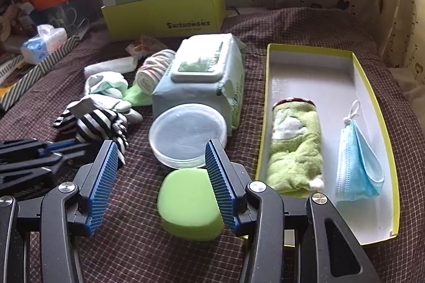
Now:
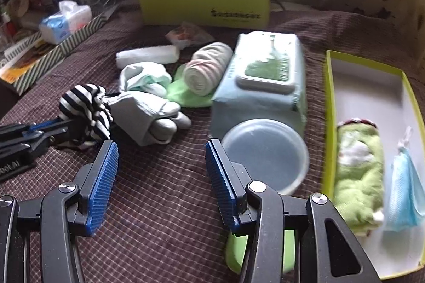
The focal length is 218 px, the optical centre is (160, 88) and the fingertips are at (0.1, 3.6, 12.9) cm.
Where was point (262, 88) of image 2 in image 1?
[192, 80]
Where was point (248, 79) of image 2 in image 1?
[180, 74]
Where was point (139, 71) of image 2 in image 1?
[100, 79]
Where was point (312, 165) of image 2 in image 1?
[249, 144]
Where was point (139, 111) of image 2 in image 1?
[95, 109]
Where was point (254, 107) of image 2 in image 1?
[185, 96]
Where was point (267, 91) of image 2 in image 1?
[196, 82]
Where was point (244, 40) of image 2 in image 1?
[184, 44]
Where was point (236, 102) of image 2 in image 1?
[170, 94]
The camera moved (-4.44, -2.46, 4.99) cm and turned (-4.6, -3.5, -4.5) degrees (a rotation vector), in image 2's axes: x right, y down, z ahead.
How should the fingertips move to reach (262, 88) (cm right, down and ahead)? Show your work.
Same point in image 1: (192, 80)
Lens distortion: too large to triangulate
Estimated depth ≈ 19.0 cm
Right of the camera ≈ 9.6 cm
Down from the camera ≈ 0.0 cm
From the fingertips = (right, down, depth) - fingertips = (9.6, 0.0, 19.0) - (0.1, 3.6, 12.9) = (9.5, -3.6, 6.1) cm
Is that point where the fingertips would close? no
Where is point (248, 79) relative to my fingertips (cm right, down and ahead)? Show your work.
Same point in image 1: (180, 74)
Lens distortion: too large to triangulate
Estimated depth ≈ 19.8 cm
Right of the camera ≈ 8.5 cm
Down from the camera ≈ -0.9 cm
From the fingertips = (right, down, depth) - fingertips = (8.5, -0.9, 19.8) - (0.1, 3.6, 12.9) = (8.4, -4.5, 6.9) cm
Is that point where the fingertips would close? no
